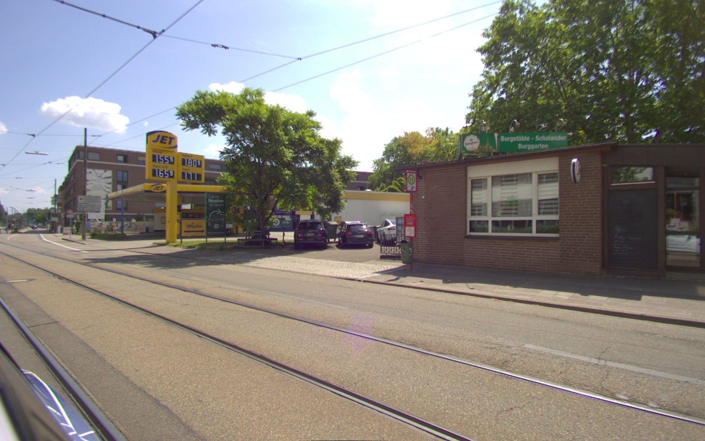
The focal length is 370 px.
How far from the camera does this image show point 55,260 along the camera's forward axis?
1592 centimetres

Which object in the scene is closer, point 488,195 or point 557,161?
point 557,161

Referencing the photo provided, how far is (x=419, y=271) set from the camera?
11.1m

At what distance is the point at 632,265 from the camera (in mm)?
9340

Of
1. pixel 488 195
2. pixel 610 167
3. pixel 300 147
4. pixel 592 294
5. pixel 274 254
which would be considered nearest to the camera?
pixel 592 294

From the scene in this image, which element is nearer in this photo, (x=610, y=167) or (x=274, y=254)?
(x=610, y=167)

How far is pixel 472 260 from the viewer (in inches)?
463

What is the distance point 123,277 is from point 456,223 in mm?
10273

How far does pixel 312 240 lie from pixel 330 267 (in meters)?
7.18

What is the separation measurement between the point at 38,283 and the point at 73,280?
0.72m

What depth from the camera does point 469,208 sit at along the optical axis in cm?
1212

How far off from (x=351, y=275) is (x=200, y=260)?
8.20m

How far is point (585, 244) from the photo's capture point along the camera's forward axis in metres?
9.77

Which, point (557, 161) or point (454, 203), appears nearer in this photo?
point (557, 161)

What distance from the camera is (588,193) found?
31.9 feet

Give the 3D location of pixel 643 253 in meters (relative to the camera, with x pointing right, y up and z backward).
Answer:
(7.47, -0.84, -9.22)

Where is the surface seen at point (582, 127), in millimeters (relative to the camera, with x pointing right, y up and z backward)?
(14350, 5410, -22332)

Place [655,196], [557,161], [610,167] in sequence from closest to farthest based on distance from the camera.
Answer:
[655,196] → [610,167] → [557,161]

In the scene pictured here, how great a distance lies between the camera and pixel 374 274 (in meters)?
10.8

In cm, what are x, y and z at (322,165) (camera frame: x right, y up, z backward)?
(-141, 302, -2138)

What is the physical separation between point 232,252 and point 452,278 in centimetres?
1279

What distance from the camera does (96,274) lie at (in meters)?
10.8

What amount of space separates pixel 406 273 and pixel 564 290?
13.7 ft
